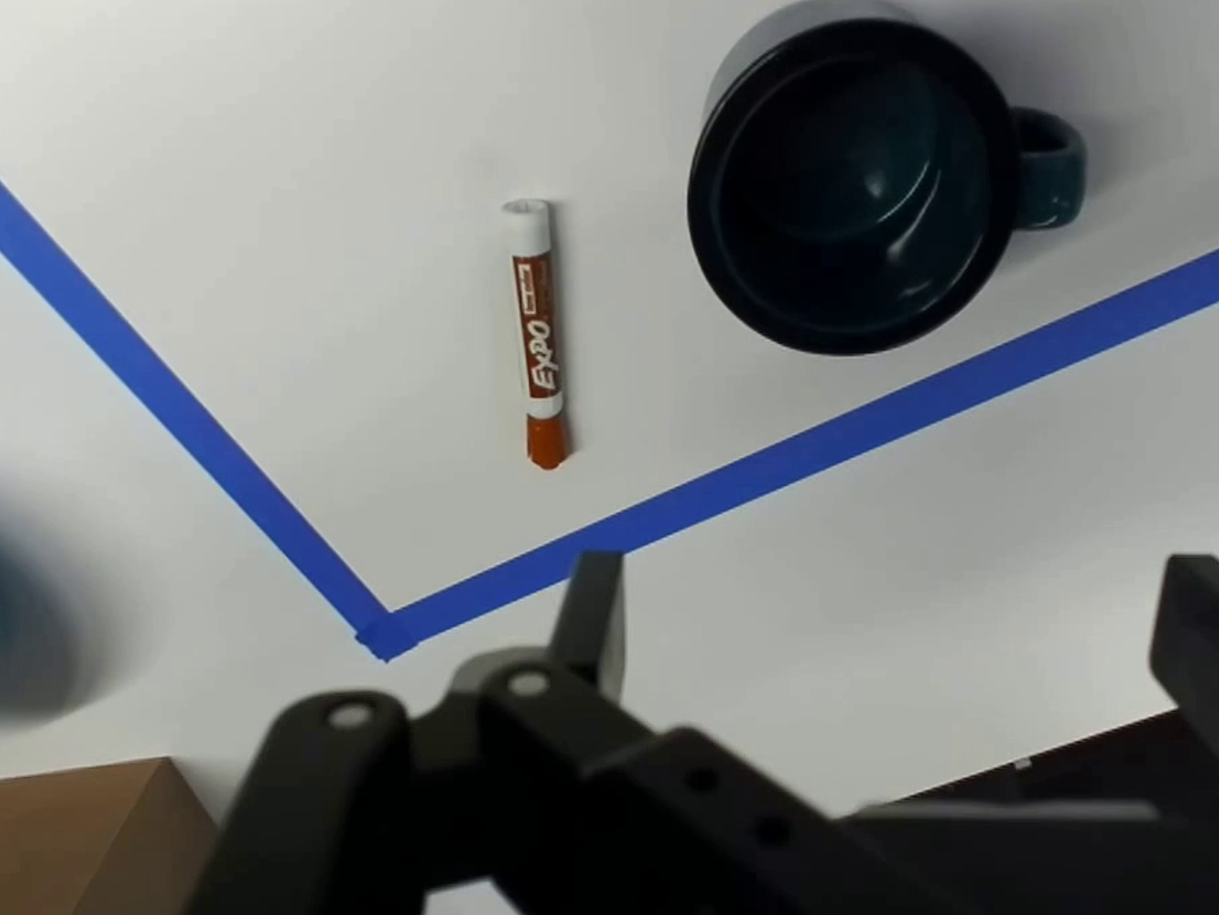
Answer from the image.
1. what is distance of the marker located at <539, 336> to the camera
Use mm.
Roughly 413 mm from the viewpoint.
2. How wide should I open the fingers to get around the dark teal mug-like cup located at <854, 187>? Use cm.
Roughly 10 cm.
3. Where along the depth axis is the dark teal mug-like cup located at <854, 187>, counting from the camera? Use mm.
Its depth is about 378 mm.
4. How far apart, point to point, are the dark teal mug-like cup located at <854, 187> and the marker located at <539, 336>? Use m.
It's about 0.14 m.
